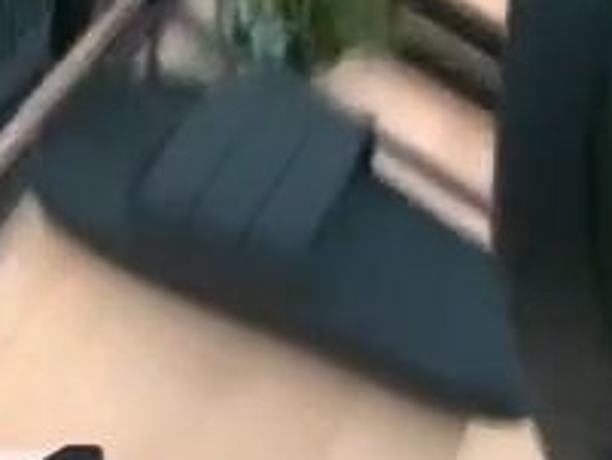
**Question:** Figure out whether the spot at <604, 92> or the spot at <421, 175> is nearer the camera. Tell me briefly.
**Answer:** The spot at <604, 92> is closer.

**Question:** I want to know how far the spot at <232, 342> is from the spot at <232, 290>. (Unit: millimetres) Tell me briefly.
**Answer:** Looks like 29 mm.

**Question:** Estimate how far from the lens the spot at <232, 290> is. (Unit: millimetres) Tell me briefly.
**Answer:** It's 373 mm away.

**Question:** At what distance from the camera does the spot at <232, 342> appear (millimetres)? Tell me briefly.
**Answer:** Maybe 391 mm.

**Question:** i need the depth for the spot at <172, 440>
(Unit: millimetres) Tell me briefly.
**Answer:** Approximately 359 mm.

